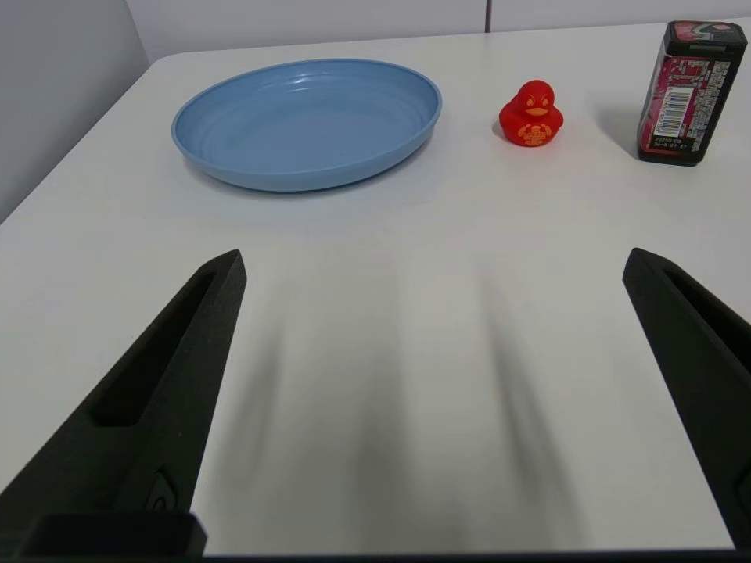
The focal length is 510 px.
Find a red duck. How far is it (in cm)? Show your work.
Location: (530, 114)
Opposite edges: (511, 141), (553, 95)
Span in pixels = sqrt((553 - 511)**2 + (141 - 95)**2) = 62 px
Actual span ~ 4.2 cm
Depth = focal length * actual span / span in pixels = 510 * 4.2 / 62 = 34.5 cm
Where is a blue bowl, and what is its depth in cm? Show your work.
Location: (303, 126)
Opposite edges: (173, 139), (439, 112)
Span in pixels = sqrt((439 - 173)**2 + (139 - 112)**2) = 267 px
Actual span ~ 19.4 cm
Depth = focal length * actual span / span in pixels = 510 * 19.4 / 267 = 37.1 cm
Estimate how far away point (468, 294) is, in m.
0.259
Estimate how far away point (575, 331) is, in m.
0.237
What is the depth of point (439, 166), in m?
0.357
